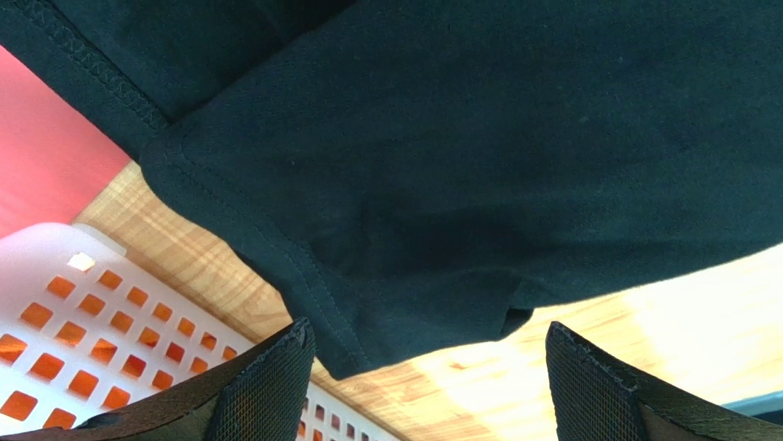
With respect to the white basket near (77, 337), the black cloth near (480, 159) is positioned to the right in the frame.
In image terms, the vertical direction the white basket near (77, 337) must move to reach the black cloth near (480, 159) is up.
